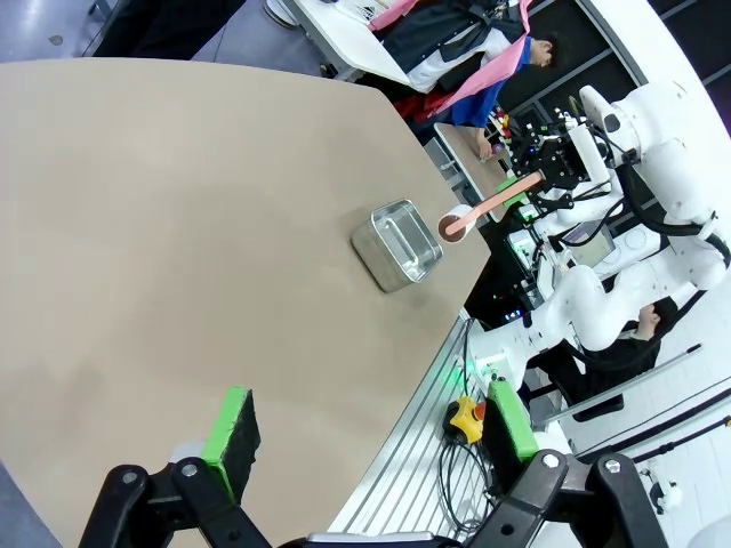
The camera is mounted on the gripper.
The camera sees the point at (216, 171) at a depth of 18.7in.
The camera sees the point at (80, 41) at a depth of 53.5in.
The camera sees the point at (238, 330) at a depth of 15.5in.
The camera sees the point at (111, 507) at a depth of 3.0in.
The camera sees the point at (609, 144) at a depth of 19.0in.
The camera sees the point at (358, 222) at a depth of 26.5in.
